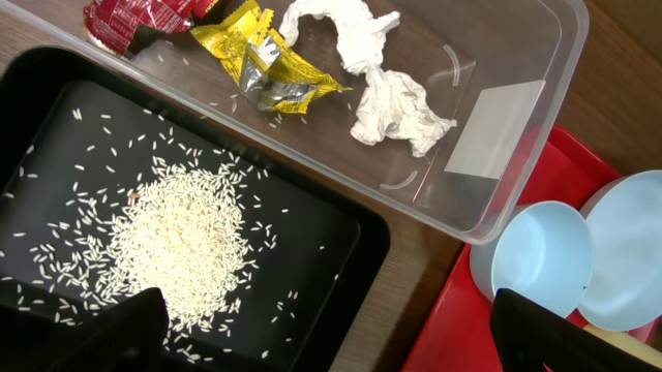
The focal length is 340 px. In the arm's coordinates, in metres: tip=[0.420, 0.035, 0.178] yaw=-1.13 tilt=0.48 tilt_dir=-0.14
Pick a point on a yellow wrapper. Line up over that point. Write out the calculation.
Yellow wrapper: pixel (226, 37)
Going straight down, the gripper lands at: (266, 215)
Error right in the image ≈ -0.031 m
Error up in the image ≈ 0.134 m
Image right, in the arm's axes = (cos(yaw), sin(yaw)) = (cos(-1.13), sin(-1.13)) = (0.427, -0.904)
Image up, in the arm's axes = (-sin(yaw), cos(yaw)) = (0.904, 0.427)
Move = error right × image right + error up × image up = -0.031 × (0.427, -0.904) + 0.134 × (0.904, 0.427) = (0.108, 0.085) m
New position = tip + move = (0.420, 0.035) + (0.108, 0.085) = (0.528, 0.120) m
Distance to move = √(0.108² + 0.085²) = 0.137 m
Lined up before moving (within 0.02 m)? 0.137 ≥ 0.02, so no
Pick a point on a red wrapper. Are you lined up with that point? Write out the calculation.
Red wrapper: pixel (116, 17)
Going straight down, the gripper lands at: (266, 215)
Error right in the image ≈ -0.098 m
Error up in the image ≈ 0.134 m
Image right, in the arm's axes = (cos(yaw), sin(yaw)) = (cos(-1.13), sin(-1.13)) = (0.427, -0.904)
Image up, in the arm's axes = (-sin(yaw), cos(yaw)) = (0.904, 0.427)
Move = error right × image right + error up × image up = -0.098 × (0.427, -0.904) + 0.134 × (0.904, 0.427) = (0.079, 0.146) m
New position = tip + move = (0.420, 0.035) + (0.079, 0.146) = (0.499, 0.181) m
Distance to move = √(0.079² + 0.146²) = 0.166 m
Lined up (within 0.02 m)? 0.166 ≥ 0.02, so no
